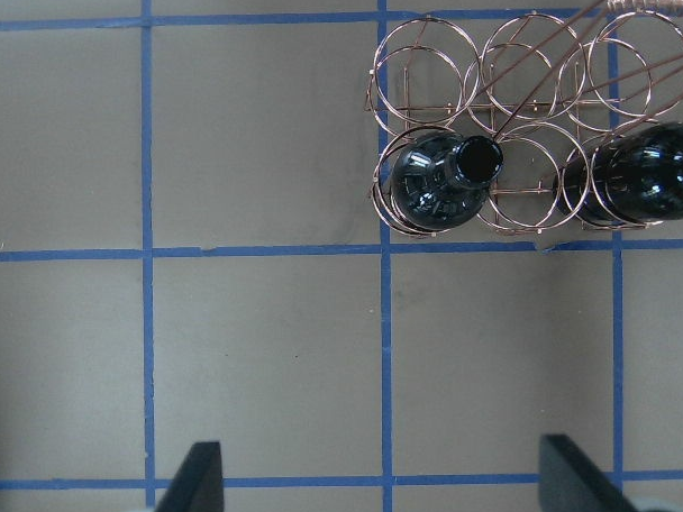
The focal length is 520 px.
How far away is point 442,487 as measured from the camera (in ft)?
1.76

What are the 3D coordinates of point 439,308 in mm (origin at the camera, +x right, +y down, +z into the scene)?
(101, 54, 534)

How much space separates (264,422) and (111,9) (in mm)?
454

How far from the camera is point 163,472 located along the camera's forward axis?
53.7cm

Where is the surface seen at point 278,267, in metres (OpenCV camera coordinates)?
(-0.065, 0.012, 0.534)

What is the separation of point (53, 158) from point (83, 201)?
0.05 metres

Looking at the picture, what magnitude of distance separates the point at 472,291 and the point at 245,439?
27.9 cm

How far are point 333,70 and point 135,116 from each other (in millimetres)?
209

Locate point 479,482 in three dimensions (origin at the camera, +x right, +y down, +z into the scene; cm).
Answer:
(14.2, 23.3, 53.4)

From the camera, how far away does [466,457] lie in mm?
535

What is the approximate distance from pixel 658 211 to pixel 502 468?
0.998 feet

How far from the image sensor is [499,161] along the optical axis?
27.9 centimetres

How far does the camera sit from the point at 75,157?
0.53 meters

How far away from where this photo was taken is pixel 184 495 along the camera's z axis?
0.12 metres

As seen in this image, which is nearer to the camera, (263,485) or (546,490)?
(546,490)

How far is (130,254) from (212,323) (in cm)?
11.1

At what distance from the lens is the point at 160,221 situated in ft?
1.75

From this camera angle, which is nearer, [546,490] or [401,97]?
[546,490]

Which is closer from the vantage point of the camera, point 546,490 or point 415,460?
point 546,490

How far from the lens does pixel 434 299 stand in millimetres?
534

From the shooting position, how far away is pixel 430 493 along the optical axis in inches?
21.08
